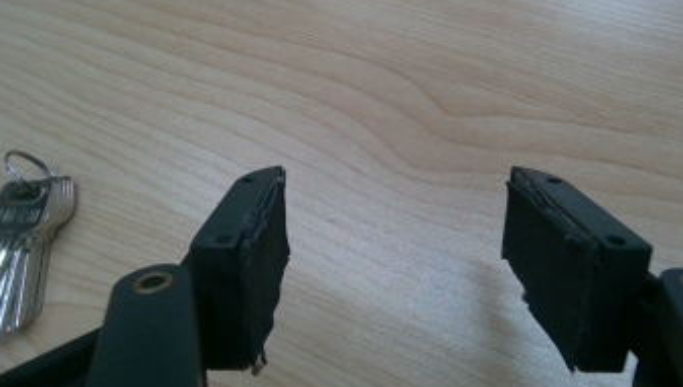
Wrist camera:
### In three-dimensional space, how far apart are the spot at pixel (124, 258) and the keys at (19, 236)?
Approx. 3.4 cm

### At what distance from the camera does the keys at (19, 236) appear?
Approx. 14.7 cm

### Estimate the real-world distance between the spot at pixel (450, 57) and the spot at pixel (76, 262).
Approx. 15.2 cm

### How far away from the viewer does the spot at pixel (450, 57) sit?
Approx. 16.6 cm

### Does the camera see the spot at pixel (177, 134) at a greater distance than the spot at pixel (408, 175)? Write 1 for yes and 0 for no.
1

